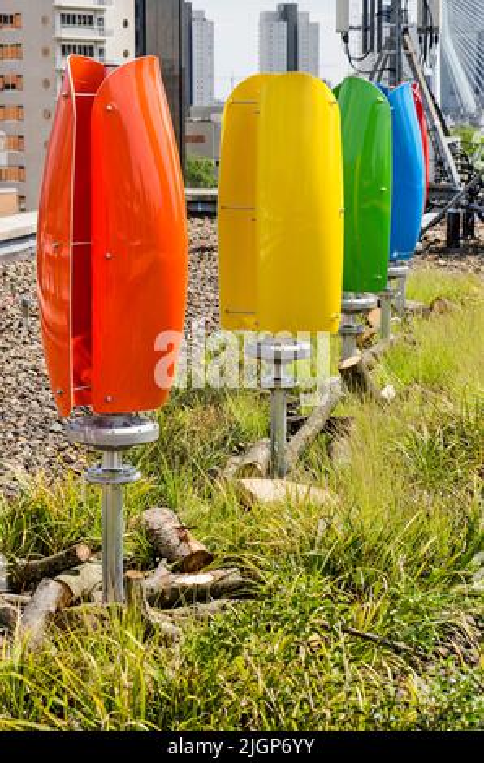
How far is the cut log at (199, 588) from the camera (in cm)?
333.0
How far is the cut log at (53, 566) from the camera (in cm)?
349.0
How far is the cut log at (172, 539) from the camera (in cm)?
351.2
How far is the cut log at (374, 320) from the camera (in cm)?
759.2
